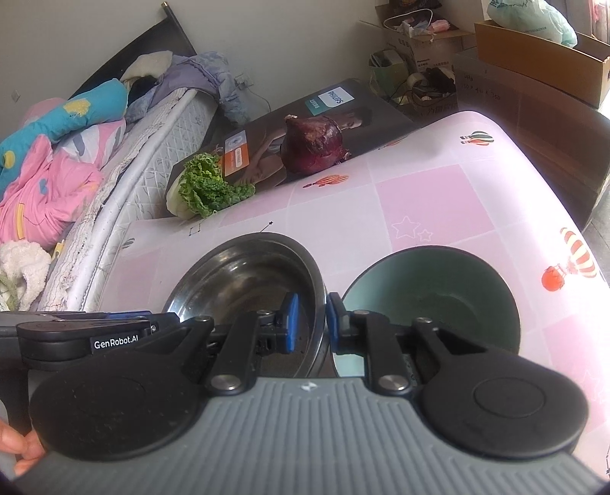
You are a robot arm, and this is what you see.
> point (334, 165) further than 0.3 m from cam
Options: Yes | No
Yes
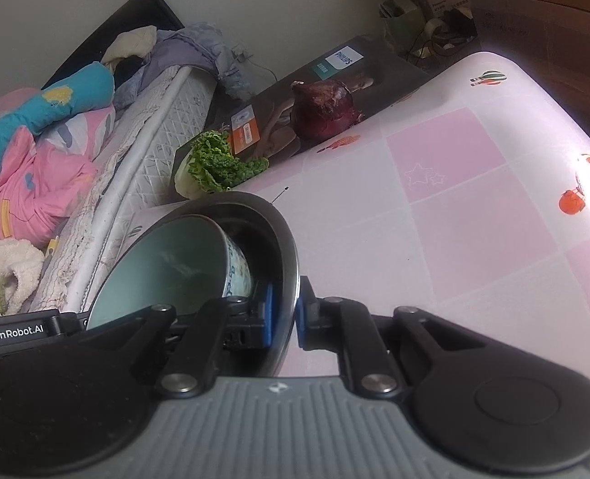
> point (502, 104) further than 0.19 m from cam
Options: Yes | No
Yes
